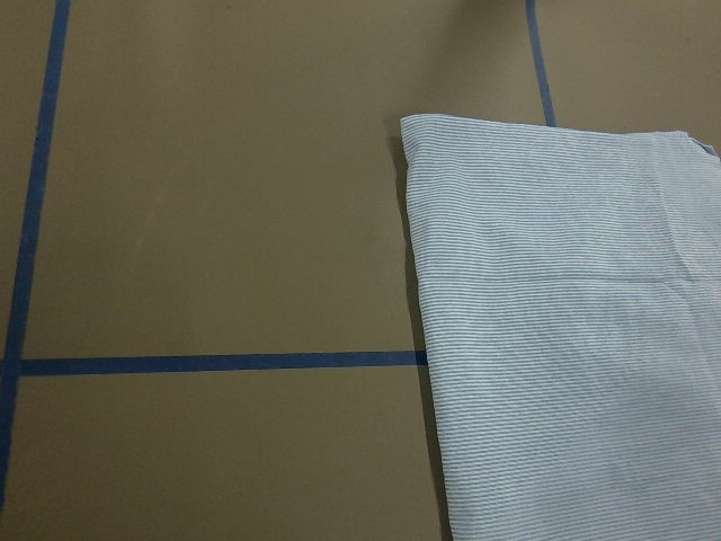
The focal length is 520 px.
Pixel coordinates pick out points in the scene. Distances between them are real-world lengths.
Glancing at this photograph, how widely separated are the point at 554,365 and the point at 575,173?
0.548 feet

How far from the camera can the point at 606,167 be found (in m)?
0.45

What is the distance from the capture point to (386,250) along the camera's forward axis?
0.38 metres

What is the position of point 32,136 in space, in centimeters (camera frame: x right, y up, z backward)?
(-21.9, 9.1, -34.8)

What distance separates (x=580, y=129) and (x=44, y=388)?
0.45 metres

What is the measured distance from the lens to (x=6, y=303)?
1.033 feet

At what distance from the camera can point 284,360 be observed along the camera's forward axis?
1.124ft

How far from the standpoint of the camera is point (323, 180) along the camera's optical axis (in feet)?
1.27

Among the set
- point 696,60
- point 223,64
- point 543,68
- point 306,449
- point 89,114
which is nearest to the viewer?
point 306,449

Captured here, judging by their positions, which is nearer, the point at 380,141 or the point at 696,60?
the point at 380,141

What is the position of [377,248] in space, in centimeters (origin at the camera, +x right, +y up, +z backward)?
(1.2, 1.8, -38.2)

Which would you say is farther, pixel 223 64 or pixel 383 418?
pixel 223 64

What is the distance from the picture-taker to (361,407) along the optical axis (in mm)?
344

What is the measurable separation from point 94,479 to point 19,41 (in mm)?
302

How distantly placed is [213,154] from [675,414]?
15.32 inches

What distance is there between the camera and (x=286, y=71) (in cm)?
40.9

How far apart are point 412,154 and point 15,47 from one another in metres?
0.29

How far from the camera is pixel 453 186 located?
404mm

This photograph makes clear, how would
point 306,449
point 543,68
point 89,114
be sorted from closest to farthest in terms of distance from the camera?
point 306,449 < point 89,114 < point 543,68

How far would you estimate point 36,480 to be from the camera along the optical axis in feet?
0.96

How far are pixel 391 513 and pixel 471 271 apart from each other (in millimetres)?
175

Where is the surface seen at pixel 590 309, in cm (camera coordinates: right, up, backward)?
(17.6, -2.7, -40.1)

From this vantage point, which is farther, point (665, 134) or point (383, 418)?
point (665, 134)
